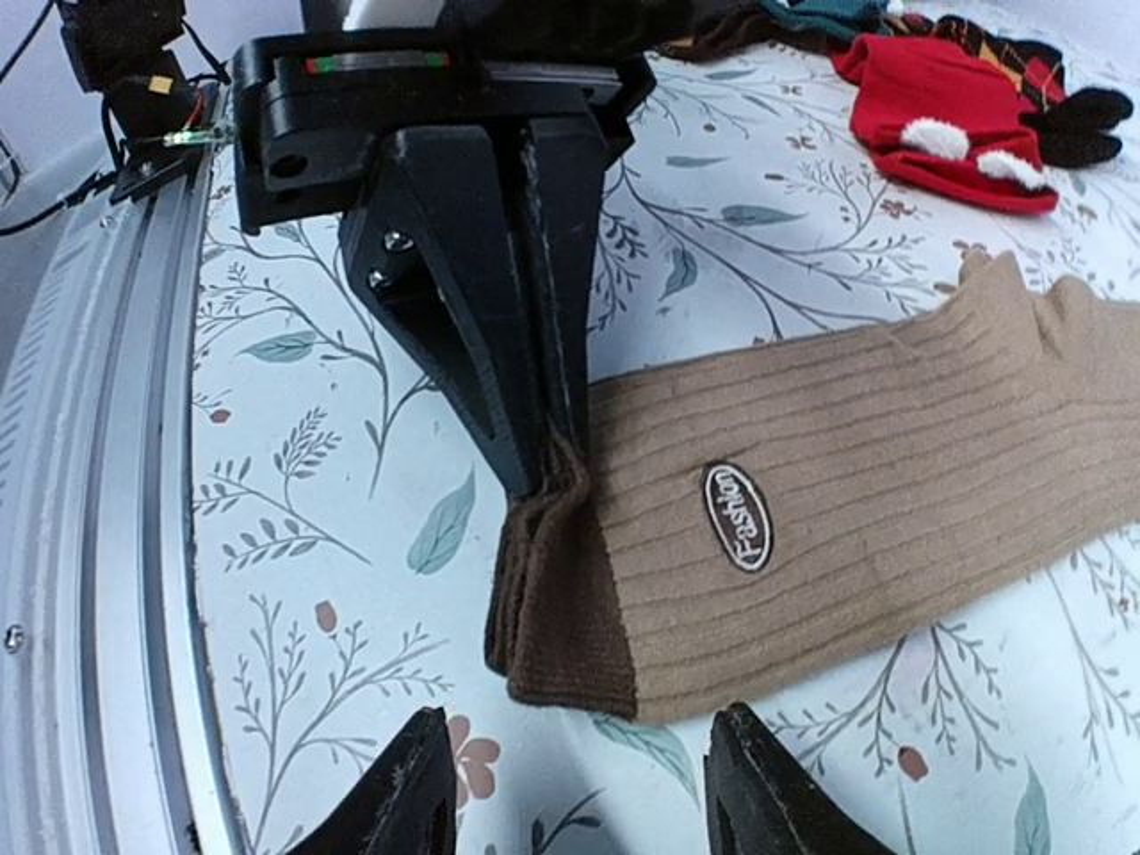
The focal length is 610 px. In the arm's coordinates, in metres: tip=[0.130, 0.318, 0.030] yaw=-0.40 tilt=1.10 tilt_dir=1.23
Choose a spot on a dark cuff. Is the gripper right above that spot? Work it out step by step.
Dark cuff: pixel (551, 615)
Spot straight below the gripper: (595, 749)
Gap right in the image: about -0.006 m
Gap up in the image: about 0.025 m
Image right, in the arm's axes = (cos(yaw), sin(yaw)) = (cos(-0.40), sin(-0.40)) = (0.921, -0.389)
Image up, in the arm's axes = (-sin(yaw), cos(yaw)) = (0.389, 0.921)
Move = gap right * image right + gap up * image up = -0.006 * (0.921, -0.389) + 0.025 * (0.389, 0.921) = (0.004, 0.025) m
Goal = tip + move = (0.130, 0.318) + (0.004, 0.025) = (0.134, 0.343) m
Distance to move = sqrt(0.004^2 + 0.025^2) = 0.025 m
Lined up (within 0.02 m)? 0.025 >= 0.02, so no
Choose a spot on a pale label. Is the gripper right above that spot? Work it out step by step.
Pale label: pixel (734, 517)
Spot straight below the gripper: (595, 749)
Gap right in the image: about 0.033 m
Gap up in the image: about 0.048 m
Image right, in the arm's axes = (cos(yaw), sin(yaw)) = (cos(-0.40), sin(-0.40)) = (0.921, -0.389)
Image up, in the arm's axes = (-sin(yaw), cos(yaw)) = (0.389, 0.921)
Move = gap right * image right + gap up * image up = 0.033 * (0.921, -0.389) + 0.048 * (0.389, 0.921) = (0.049, 0.031) m
Goal = tip + move = (0.130, 0.318) + (0.049, 0.031) = (0.179, 0.349) m
Distance to move = sqrt(0.049^2 + 0.031^2) = 0.058 m
Lined up (within 0.02 m)? 0.058 >= 0.02, so no
